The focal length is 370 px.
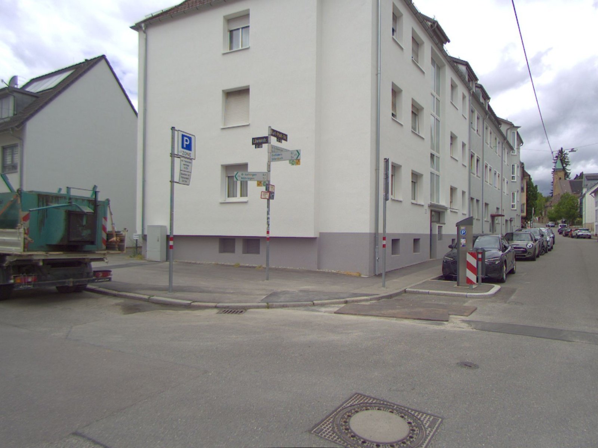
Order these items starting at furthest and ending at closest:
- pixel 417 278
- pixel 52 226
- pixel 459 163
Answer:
pixel 459 163
pixel 417 278
pixel 52 226

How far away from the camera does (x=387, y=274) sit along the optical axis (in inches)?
449

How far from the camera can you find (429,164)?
58.6 feet

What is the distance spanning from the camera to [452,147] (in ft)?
67.1

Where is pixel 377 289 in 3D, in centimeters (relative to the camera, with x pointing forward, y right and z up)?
(902, 195, -155)

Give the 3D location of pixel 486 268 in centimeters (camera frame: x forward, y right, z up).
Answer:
(1023, 528, -120)

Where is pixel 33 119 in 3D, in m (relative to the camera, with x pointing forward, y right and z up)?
(19.68, -13.91, 5.29)

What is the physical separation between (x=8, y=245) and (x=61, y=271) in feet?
3.66

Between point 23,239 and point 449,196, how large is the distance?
62.5 feet

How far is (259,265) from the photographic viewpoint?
522 inches

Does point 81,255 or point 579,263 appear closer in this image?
point 81,255

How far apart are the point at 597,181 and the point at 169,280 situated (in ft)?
278

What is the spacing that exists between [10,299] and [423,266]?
475 inches

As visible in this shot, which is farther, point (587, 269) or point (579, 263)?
point (579, 263)

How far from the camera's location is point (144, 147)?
51.8ft

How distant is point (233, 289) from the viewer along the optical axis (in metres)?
8.68

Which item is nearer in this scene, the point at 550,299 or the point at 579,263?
the point at 550,299

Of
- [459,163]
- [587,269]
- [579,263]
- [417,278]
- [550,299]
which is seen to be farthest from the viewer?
[459,163]

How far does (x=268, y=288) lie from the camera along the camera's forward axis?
872 cm

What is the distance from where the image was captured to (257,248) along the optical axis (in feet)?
44.9

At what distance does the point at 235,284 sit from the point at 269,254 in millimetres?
4124

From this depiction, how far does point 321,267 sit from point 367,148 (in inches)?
162

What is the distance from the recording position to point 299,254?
42.4 ft
